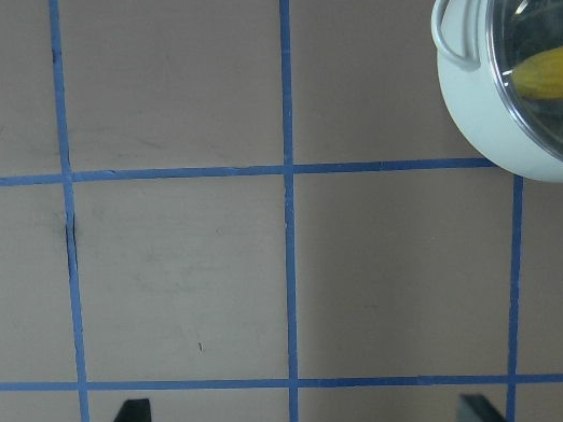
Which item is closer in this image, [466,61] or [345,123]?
[466,61]

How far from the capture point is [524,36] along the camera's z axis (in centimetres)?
47.4

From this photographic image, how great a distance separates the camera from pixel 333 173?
524 millimetres

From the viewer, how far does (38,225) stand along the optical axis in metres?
0.532

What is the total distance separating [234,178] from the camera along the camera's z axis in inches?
20.69

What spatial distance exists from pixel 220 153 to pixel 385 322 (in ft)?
0.828

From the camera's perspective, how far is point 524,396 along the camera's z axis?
543 mm

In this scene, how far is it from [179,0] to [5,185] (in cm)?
27.0

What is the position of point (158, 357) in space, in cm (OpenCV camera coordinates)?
(-13.7, 16.3, 54.3)

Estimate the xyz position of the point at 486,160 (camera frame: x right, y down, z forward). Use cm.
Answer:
(21.0, -5.1, 52.1)

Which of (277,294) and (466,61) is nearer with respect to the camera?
(466,61)

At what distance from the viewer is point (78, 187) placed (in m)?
0.528

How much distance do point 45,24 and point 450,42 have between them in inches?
15.66

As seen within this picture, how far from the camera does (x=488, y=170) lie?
522mm

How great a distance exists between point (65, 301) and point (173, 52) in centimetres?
29.4

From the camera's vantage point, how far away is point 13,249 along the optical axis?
1.753 ft

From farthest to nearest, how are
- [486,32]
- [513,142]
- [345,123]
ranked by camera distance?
[345,123]
[513,142]
[486,32]

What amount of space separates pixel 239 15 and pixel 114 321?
35.1 cm

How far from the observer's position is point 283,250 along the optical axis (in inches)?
20.93

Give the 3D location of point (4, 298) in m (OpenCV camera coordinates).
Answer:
(-0.307, 0.098, 0.539)

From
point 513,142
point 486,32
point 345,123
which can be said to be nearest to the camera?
point 486,32

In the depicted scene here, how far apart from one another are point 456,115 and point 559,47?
98mm

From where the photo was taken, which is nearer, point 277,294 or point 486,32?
point 486,32
